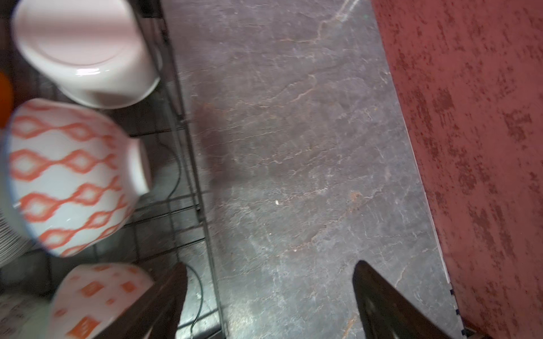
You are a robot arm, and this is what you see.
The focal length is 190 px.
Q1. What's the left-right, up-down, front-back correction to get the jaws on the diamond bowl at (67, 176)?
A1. Left by 12.7 cm, up by 2.9 cm, forward by 4.0 cm.

